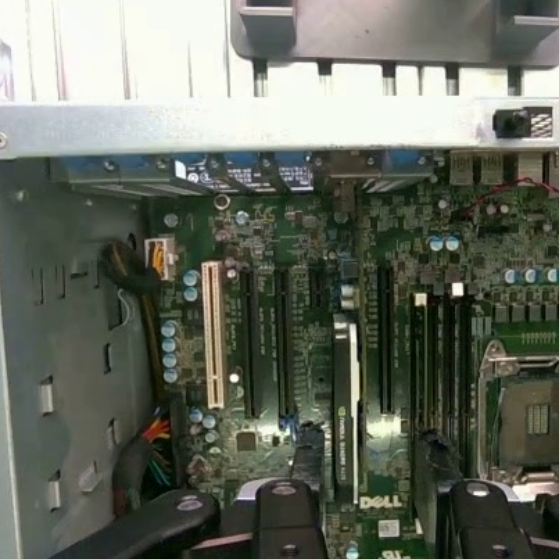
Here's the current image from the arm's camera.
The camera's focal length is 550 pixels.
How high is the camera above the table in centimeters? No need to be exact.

35

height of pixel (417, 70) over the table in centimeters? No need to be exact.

0

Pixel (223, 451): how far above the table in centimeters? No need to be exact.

2

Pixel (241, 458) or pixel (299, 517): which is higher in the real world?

pixel (299, 517)

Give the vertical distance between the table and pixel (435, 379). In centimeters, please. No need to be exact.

2

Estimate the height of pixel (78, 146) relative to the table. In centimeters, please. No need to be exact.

17

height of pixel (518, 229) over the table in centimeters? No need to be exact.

2

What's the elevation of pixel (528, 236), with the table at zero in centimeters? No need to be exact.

2

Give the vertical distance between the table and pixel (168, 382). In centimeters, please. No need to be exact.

2

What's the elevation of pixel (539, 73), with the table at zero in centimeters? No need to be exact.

0

